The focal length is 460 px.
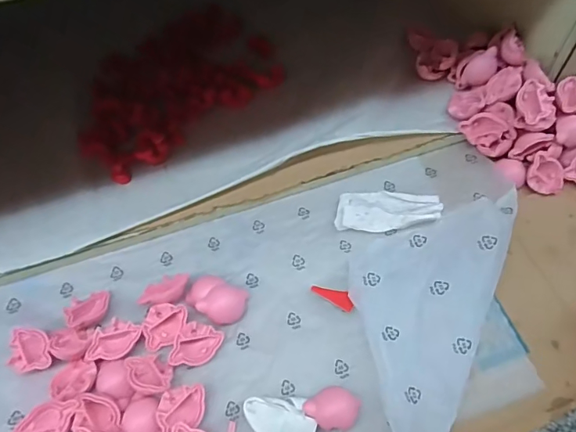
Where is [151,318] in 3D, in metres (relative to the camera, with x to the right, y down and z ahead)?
(-0.096, 0.072, 0.322)

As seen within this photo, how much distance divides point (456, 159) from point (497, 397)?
19.5cm

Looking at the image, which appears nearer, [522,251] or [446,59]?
[522,251]

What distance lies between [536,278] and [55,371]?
35.3 centimetres

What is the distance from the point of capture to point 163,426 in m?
0.287

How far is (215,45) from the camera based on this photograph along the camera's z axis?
0.454 meters

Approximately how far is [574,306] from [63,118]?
46.4 centimetres

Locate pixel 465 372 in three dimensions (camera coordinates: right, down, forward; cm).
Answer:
(11.0, 9.7, 28.1)

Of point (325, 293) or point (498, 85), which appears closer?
point (325, 293)

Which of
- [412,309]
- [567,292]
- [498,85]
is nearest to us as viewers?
[412,309]

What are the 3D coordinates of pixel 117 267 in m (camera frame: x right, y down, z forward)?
(-0.134, 0.040, 0.361)

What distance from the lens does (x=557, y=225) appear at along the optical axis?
0.361m

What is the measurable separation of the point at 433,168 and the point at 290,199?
0.421 feet

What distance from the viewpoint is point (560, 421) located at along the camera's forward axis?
0.295m

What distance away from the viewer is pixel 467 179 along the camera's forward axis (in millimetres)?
383

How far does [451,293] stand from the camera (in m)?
0.297

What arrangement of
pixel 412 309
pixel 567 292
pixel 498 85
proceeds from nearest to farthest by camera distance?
pixel 412 309
pixel 567 292
pixel 498 85

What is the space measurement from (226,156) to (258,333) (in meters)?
0.152

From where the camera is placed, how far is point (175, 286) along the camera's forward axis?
331mm

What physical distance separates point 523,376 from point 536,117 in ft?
0.638

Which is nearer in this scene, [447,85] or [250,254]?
[250,254]

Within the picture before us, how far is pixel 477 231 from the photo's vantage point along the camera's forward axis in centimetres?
31.0

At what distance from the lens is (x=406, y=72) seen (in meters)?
0.427
